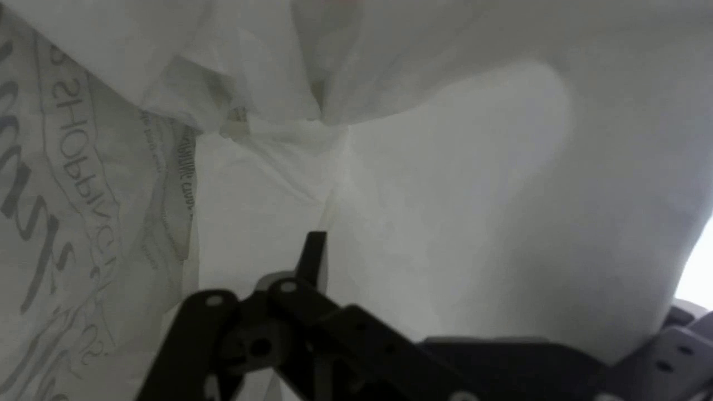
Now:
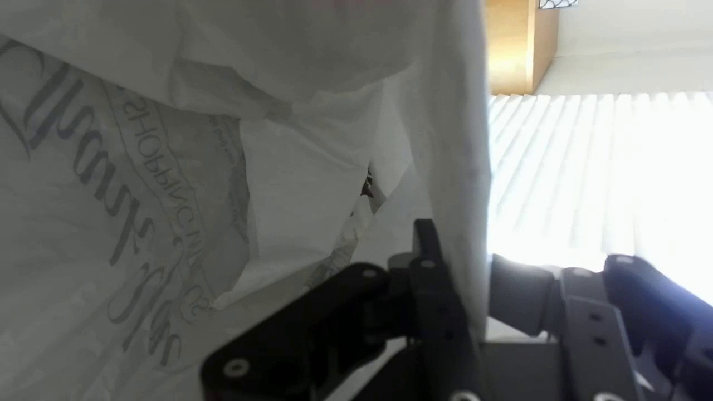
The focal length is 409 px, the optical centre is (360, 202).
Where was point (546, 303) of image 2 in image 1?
on the gripper
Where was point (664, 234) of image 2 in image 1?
out of view
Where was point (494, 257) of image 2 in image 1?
moved
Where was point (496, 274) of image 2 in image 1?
on the gripper
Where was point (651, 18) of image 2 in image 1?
out of view
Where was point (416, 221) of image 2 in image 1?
on the gripper
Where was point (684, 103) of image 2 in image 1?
out of view
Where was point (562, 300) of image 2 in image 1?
on the gripper
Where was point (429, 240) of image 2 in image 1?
on the gripper
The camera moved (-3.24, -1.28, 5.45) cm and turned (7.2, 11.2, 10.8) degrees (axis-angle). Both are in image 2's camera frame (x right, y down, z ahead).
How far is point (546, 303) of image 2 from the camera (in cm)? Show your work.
In image 1: it moves with the camera, so can't triangulate
Depth ≈ 9.9 cm
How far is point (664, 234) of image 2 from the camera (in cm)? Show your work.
In image 1: out of view, so can't triangulate
Depth ≈ 62.5 cm
